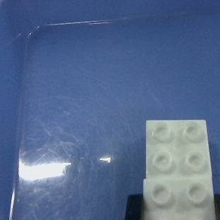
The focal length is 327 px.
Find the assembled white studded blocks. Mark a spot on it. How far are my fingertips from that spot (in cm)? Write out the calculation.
Where the fingertips would meet: at (179, 217), depth ≈ 16.0 cm
Assembled white studded blocks: at (176, 153), depth ≈ 16.5 cm
Forward = object depth − fingertip depth = 16.5 − 16.0 = 0.5 cm
Right of the fingertips ≈ -0.1 cm
Down from the fingertips ≈ -3.0 cm
Straight-line distance = √(forward² + right² + down²) = √(0.5² + (-0.1)² + (-3.0)²) = 3.0 cm
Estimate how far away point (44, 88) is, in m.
0.207
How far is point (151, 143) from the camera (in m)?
0.167
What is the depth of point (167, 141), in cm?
16.8
